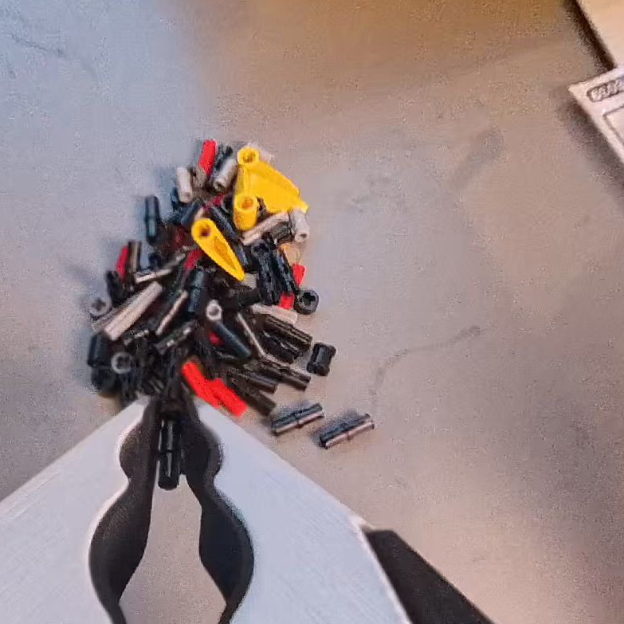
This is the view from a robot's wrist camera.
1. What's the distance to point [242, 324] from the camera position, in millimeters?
That's 198 millimeters.
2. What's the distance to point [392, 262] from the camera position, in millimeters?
That's 227 millimeters.
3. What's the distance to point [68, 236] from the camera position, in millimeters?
That's 215 millimeters.
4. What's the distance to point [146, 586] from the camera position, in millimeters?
That's 166 millimeters.
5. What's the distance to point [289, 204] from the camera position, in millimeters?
That's 227 millimeters.
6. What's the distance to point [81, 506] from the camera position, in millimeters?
That's 90 millimeters.
